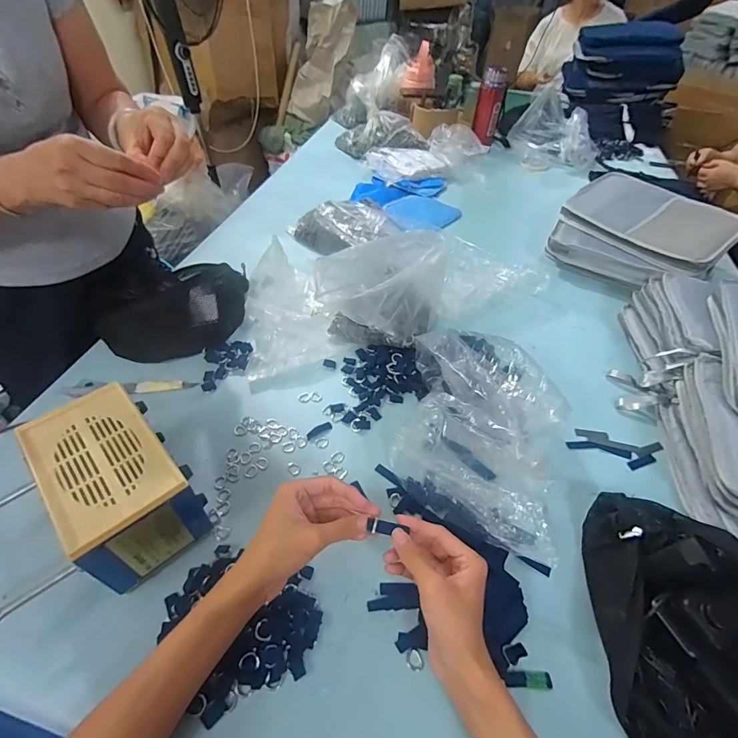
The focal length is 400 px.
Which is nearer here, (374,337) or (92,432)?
(92,432)

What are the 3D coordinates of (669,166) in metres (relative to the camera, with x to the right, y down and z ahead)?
(1.043, -0.702, 1.388)

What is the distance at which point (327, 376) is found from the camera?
26.17 inches

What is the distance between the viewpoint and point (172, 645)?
0.341 m

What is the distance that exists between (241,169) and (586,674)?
258.6 centimetres

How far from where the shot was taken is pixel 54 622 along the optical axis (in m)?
0.414

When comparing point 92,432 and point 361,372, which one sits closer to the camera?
point 92,432

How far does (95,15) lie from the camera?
6.114 feet

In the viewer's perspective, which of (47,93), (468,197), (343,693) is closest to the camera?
(343,693)

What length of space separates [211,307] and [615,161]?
1.442m

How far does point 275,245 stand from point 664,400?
71.2 cm

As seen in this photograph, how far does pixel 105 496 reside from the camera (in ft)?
1.280

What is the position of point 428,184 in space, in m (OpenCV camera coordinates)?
(0.172, -0.533, 1.155)

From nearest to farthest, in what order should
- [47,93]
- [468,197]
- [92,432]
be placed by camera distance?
[92,432]
[47,93]
[468,197]

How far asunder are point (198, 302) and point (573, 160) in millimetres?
1260

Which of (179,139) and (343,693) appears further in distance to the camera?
(179,139)

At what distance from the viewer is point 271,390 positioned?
0.637 m

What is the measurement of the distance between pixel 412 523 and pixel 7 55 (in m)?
0.710

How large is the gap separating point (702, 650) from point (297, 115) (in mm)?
2839

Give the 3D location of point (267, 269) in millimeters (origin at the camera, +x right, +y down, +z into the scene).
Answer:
(-192, -188, 761)

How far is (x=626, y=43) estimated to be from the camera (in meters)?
1.518

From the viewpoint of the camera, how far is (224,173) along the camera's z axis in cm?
212.9

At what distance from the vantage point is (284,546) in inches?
14.64
